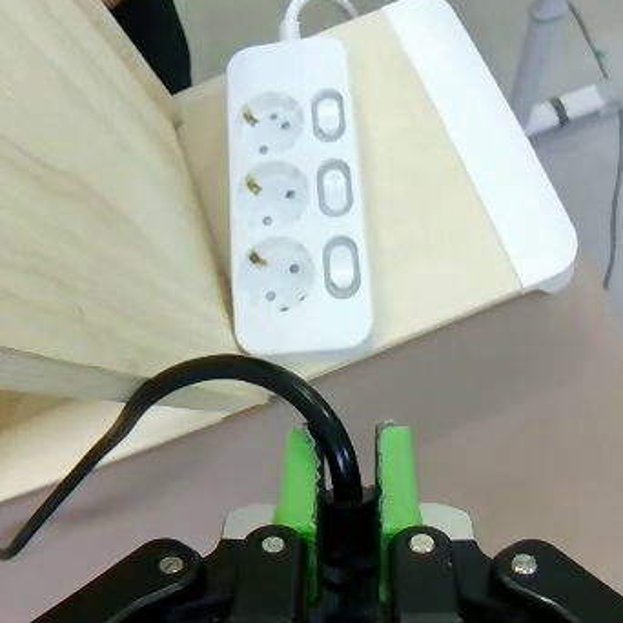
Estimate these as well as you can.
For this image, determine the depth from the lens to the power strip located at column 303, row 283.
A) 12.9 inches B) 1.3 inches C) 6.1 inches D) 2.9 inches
A) 12.9 inches
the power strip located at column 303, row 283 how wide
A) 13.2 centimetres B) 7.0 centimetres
B) 7.0 centimetres
